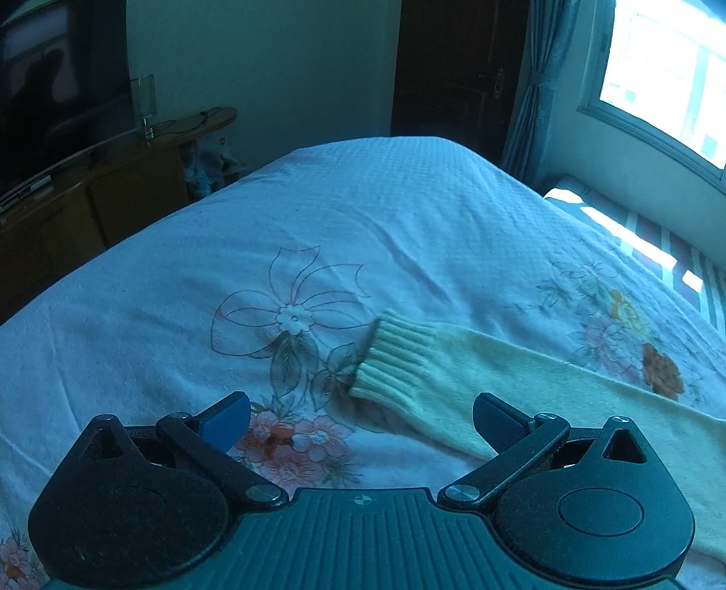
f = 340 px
Input: Measure how far the spot at (295, 303) and the floral-sheeted bed seen at (363, 218) are from each other.
A: 11 cm
B: 24 cm
Output: A: 11 cm
Input: Measure how far the spot at (306, 276) and the spot at (168, 113) are from each other.
A: 168 cm
B: 305 cm
Output: A: 168 cm
Input: Measure how far the spot at (308, 162) and the spot at (261, 79) are from each other.
A: 82 cm
B: 167 cm
C: 40 cm
D: 341 cm
Output: B: 167 cm
Input: Measure how far the spot at (399, 118) and the spot at (135, 406) are from each other.
A: 126 cm
B: 444 cm
C: 237 cm
Output: C: 237 cm
Input: Out of the floral-sheeted bed seen at (363, 218) and the spot at (135, 406), which is closer in?
A: the spot at (135, 406)
B: the floral-sheeted bed seen at (363, 218)
Output: A: the spot at (135, 406)
